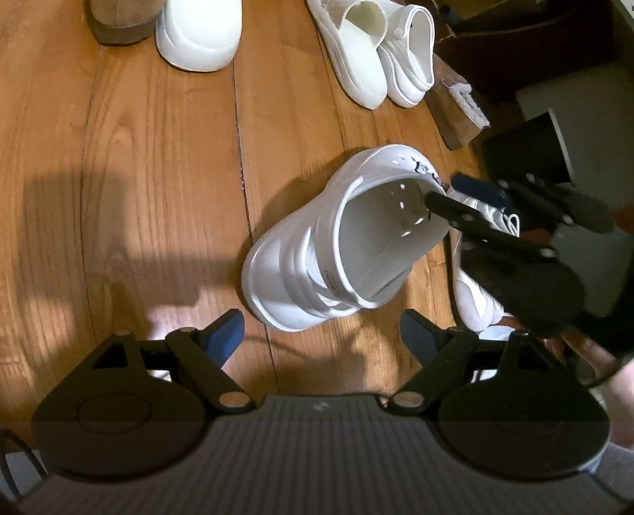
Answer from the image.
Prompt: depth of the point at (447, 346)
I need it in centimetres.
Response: 8.2 cm

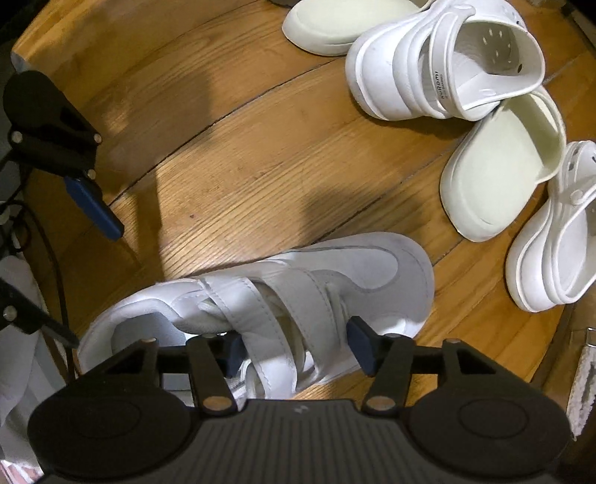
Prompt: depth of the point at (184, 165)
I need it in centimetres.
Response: 21.9 cm

